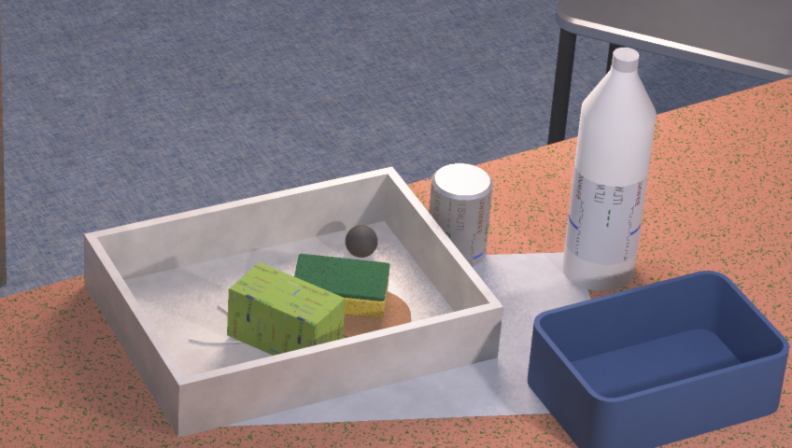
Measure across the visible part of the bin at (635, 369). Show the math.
Physical span ≈ 28.6 cm
Endpoints: (536, 395), (779, 333)
Span in the image = √((779 - 536)² + (395 - 333)²) = 251 px
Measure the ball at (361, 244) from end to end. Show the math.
Physical span ≈ 3.8 cm
Endpoints: (361, 225), (361, 257)
Span in the image = 257 - 225 = 32 px
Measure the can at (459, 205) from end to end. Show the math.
Physical span ≈ 10.1 cm
Endpoints: (455, 247), (464, 164)
Span in the image = √((464 - 455)² + (247 - 164)²) = 83 px
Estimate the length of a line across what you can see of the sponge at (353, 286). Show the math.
Physical span ≈ 9.3 cm
Endpoints: (307, 282), (386, 290)
Span in the image = √((386 - 307)² + (290 - 282)²) = 79 px
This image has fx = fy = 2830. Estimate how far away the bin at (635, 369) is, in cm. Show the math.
Depth = focal length × physical span / span in the image = 2830 × 28.6 / 251 = 322.5 cm
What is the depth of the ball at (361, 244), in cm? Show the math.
Depth = focal length × physical span / span in the image = 2830 × 3.8 / 32 = 336.1 cm
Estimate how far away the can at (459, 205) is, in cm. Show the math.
Depth = focal length × physical span / span in the image = 2830 × 10.1 / 83 = 344.4 cm
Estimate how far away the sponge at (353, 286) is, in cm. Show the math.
Depth = focal length × physical span / span in the image = 2830 × 9.3 / 79 = 333.2 cm
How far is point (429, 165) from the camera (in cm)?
506.9
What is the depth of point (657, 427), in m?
3.168
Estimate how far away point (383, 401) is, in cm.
322.3
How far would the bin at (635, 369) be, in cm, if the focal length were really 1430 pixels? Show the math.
Depth = focal length × physical span / span in the image = 1430 × 28.6 / 251 = 162.9 cm
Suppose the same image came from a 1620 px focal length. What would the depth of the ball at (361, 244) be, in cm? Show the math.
Depth = focal length × physical span / span in the image = 1620 × 3.8 / 32 = 192.4 cm
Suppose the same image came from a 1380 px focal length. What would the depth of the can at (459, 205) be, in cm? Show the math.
Depth = focal length × physical span / span in the image = 1380 × 10.1 / 83 = 167.9 cm
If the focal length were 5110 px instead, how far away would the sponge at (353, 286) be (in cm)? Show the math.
Depth = focal length × physical span / span in the image = 5110 × 9.3 / 79 = 601.6 cm
